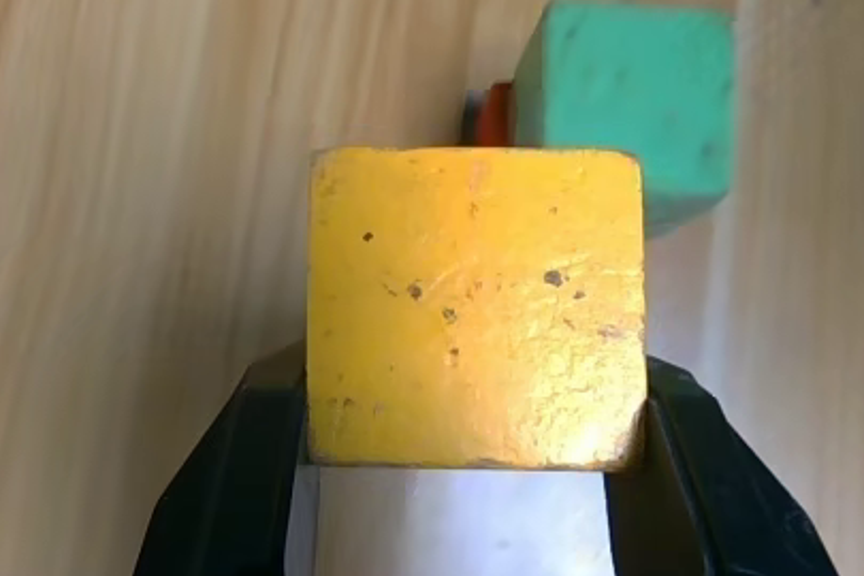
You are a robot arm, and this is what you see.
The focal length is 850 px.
Q1. What's the minimum gripper opening that fits around the yellow block near (x=478, y=308), in mm?
A1. The yellow block near (x=478, y=308): about 42 mm.

Q2. So which is further, the yellow block near (x=478, y=308) or the green block near (x=626, y=77)?
A2. Looks like the green block.

